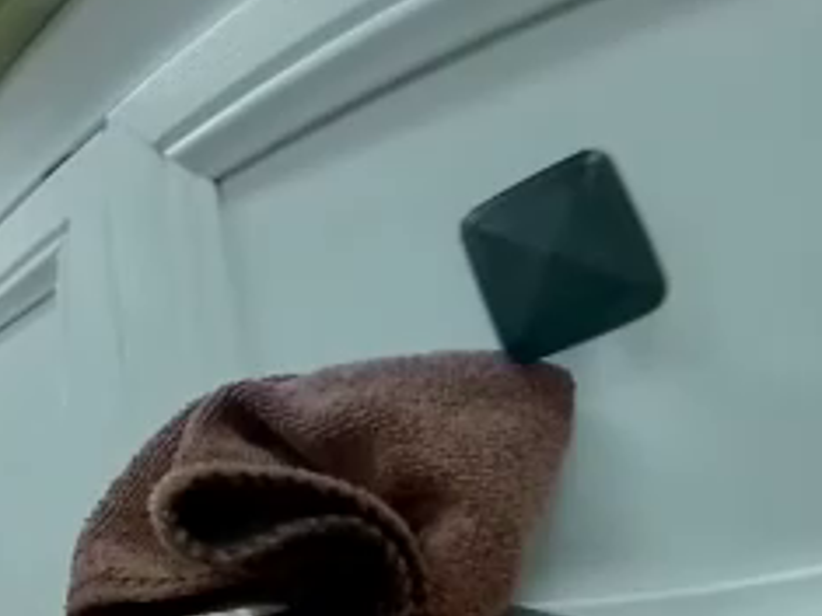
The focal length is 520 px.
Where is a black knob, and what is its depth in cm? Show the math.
Location: (561, 257)
Edges: (481, 290), (641, 221)
Size in the image = √((641 - 481)² + (290 - 221)²) = 174 px
Real size ≈ 3.0 cm
Distance from the camera = focal length · real size / size in the image = 520 · 3.0 / 174 = 9.0 cm
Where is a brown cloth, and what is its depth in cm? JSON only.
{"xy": [348, 519], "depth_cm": 8.3}
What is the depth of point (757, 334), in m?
0.09
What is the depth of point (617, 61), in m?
0.10
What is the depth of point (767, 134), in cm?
8.8
